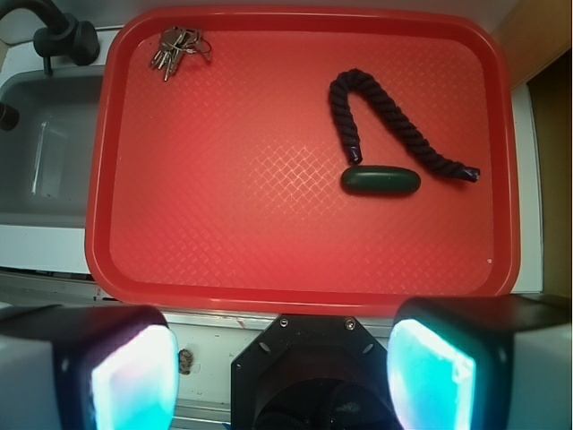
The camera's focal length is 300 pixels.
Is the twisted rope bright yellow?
No, the rope is dark, nearly black.
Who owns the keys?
The photo can't tell me who owns the keys.
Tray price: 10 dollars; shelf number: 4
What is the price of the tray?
The tray's price is given as 10 dollars.
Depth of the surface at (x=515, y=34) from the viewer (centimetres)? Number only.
27.3
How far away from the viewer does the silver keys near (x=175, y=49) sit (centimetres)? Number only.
30.2
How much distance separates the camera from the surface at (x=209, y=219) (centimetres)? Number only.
29.3
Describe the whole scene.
A red tray with a textured surface holds a bunch of keys, a dark twisted rope and a smooth dark green oblong object. A grey sink with a dark faucet is to the left, and parts of the gripper with bright glowing patches show along the bottom edge.
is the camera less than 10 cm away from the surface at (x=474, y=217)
No.
